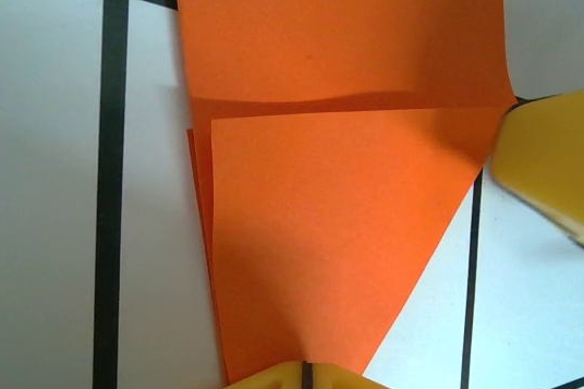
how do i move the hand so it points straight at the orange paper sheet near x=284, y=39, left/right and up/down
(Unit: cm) left 0.5 cm, up 6.8 cm
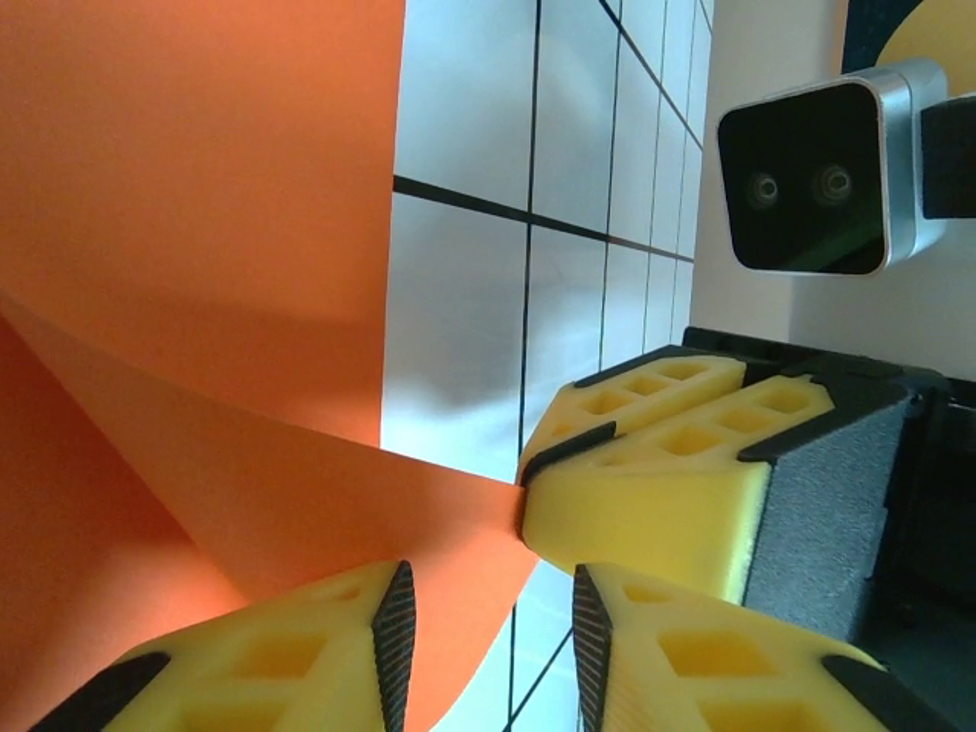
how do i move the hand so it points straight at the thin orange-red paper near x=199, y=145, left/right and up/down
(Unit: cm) left 4.7 cm, up 6.2 cm
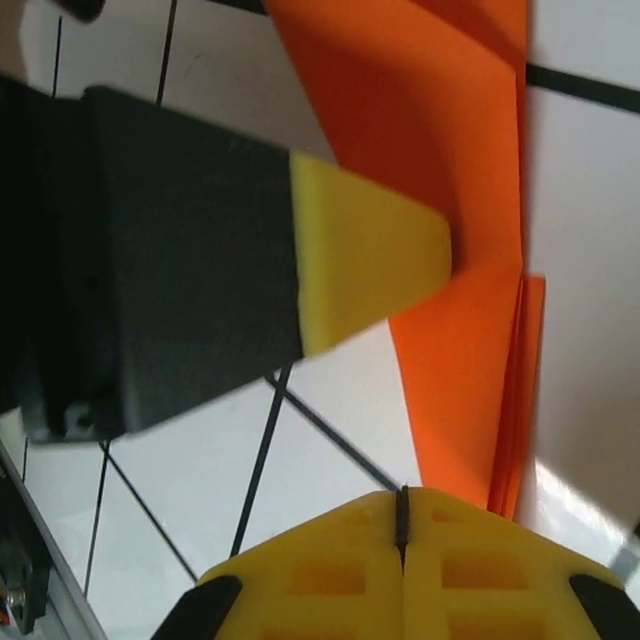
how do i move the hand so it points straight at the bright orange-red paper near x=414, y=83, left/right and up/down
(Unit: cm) right 0.3 cm, up 6.8 cm
